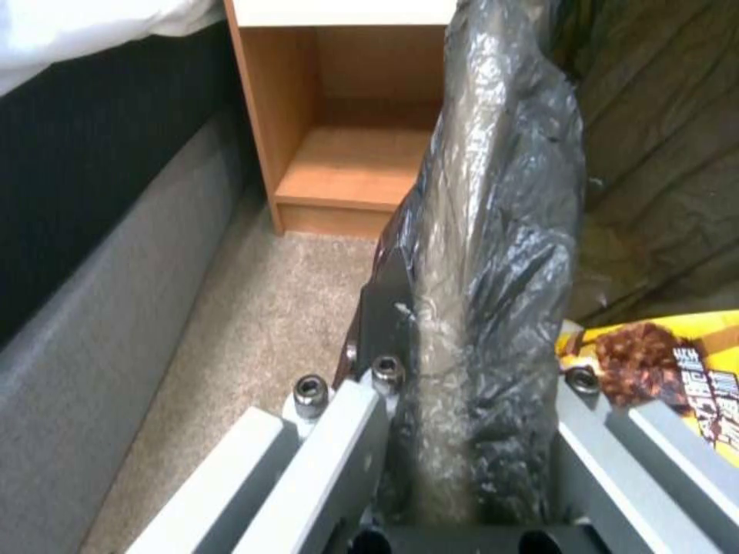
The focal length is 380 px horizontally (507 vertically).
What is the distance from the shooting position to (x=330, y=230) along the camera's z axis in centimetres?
68.4

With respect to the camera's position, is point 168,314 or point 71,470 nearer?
point 71,470

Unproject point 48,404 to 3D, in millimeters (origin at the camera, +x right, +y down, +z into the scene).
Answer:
(-306, 88, 352)

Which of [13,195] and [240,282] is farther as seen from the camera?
[240,282]

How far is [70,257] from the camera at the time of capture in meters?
0.363

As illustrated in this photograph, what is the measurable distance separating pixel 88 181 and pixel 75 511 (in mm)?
264

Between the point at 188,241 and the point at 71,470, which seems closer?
the point at 71,470

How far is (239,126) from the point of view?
2.307 feet

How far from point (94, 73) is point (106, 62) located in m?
0.017

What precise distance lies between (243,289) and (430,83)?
497mm

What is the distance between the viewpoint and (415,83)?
2.590ft

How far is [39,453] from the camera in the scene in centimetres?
34.8

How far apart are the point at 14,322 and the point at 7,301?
0.016 meters

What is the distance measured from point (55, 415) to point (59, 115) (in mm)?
214

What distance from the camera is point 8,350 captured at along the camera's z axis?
12.65 inches

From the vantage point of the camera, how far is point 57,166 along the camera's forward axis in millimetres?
335

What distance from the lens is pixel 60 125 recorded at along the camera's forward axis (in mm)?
331

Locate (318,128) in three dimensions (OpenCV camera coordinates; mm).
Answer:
(-102, -235, 761)

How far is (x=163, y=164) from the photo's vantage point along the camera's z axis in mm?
471

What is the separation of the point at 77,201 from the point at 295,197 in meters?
0.334

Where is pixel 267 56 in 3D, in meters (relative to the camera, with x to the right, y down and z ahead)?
(-0.158, -0.266, 0.581)
